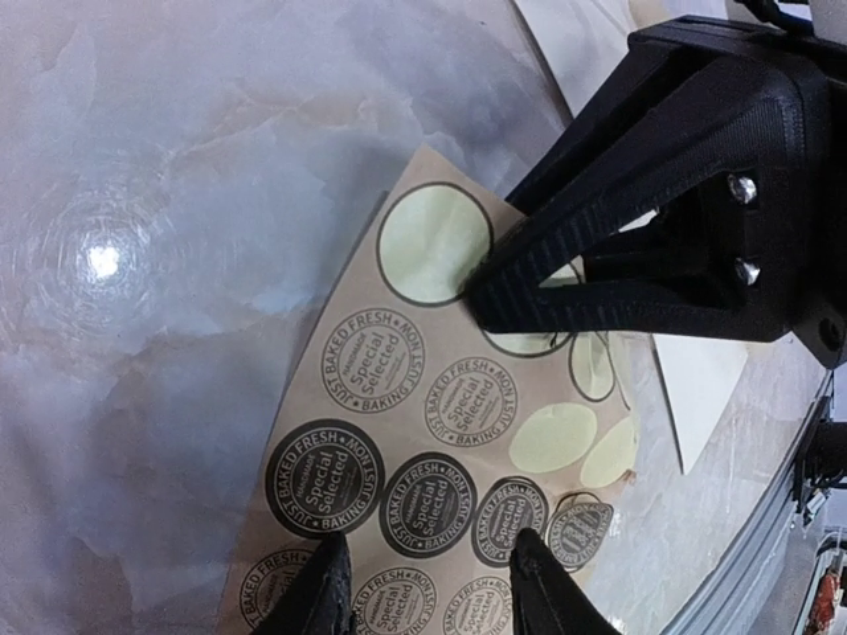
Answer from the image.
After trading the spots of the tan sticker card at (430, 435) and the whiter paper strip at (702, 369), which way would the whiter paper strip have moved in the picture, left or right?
left
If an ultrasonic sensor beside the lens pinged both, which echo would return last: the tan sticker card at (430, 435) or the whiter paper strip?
the whiter paper strip
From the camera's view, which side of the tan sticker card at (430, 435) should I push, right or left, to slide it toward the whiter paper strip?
left
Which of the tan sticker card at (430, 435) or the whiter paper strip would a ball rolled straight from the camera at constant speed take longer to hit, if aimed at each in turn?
the whiter paper strip
